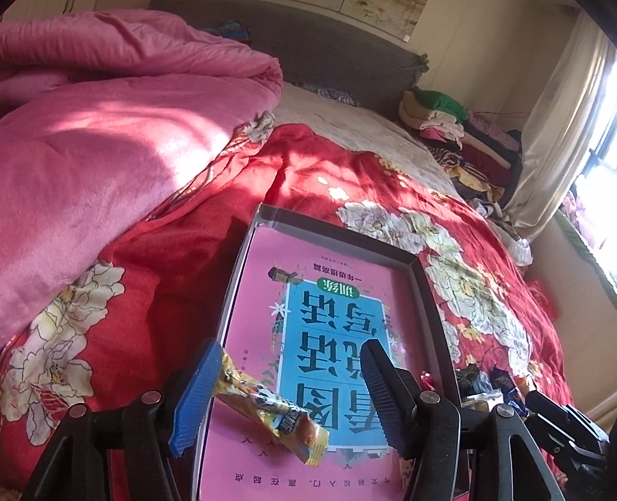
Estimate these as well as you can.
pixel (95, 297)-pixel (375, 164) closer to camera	pixel (95, 297)
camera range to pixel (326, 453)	16.3 cm
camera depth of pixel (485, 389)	22.6 cm
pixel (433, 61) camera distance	171.4 cm
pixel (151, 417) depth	5.7 cm
